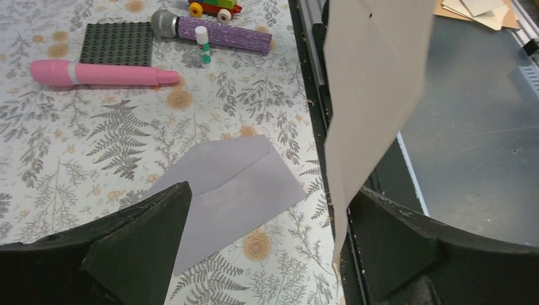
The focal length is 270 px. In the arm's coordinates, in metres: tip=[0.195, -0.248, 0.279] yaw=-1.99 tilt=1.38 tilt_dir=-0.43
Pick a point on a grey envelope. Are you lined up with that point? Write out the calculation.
Grey envelope: pixel (246, 187)
Going straight down, the gripper lands at: (257, 261)
Error right in the image ≈ -0.020 m
Error up in the image ≈ 0.107 m
Image right, in the arm's axes = (cos(yaw), sin(yaw)) = (cos(-1.99), sin(-1.99)) = (-0.407, -0.913)
Image up, in the arm's axes = (-sin(yaw), cos(yaw)) = (0.913, -0.407)
Move = error right · image right + error up · image up = -0.020 · (-0.407, -0.913) + 0.107 · (0.913, -0.407) = (0.106, -0.025) m
New position = tip + move = (0.195, -0.248) + (0.106, -0.025) = (0.301, -0.273) m
Length of the move = √(0.106² + (-0.025)²) = 0.109 m
Lined up (within 0.02 m)? 0.109 ≥ 0.02, so no
